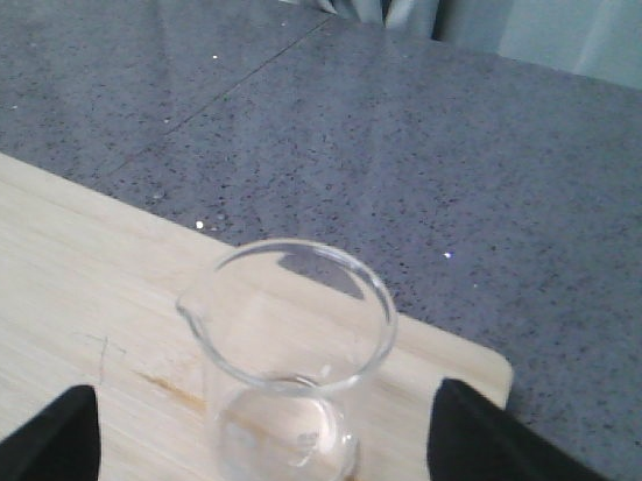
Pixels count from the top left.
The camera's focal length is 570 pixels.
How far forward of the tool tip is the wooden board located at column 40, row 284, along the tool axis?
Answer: approx. 106mm
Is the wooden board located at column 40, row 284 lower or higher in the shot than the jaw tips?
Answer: higher
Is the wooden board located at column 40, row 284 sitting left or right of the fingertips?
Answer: left
